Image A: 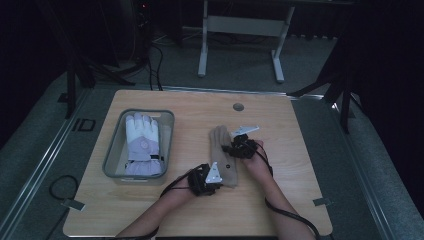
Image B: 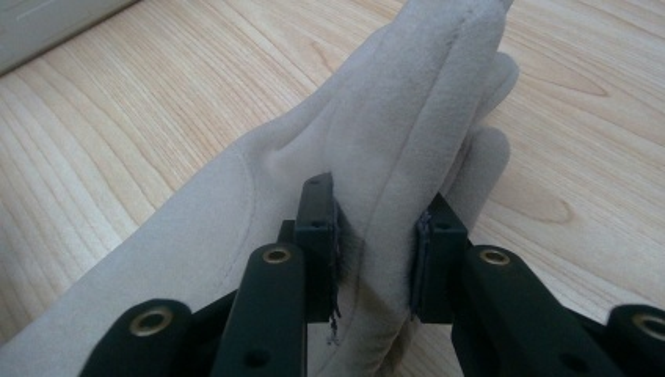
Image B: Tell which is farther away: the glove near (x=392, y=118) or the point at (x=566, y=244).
the point at (x=566, y=244)
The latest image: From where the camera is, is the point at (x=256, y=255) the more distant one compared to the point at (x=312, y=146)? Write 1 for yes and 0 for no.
0
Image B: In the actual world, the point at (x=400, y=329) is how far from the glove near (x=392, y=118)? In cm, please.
approximately 5.5 cm
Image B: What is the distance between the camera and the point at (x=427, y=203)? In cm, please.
approximately 8.4 cm
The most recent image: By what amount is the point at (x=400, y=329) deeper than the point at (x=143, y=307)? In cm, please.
approximately 3.1 cm
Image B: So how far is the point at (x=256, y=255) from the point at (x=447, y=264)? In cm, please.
approximately 4.1 cm
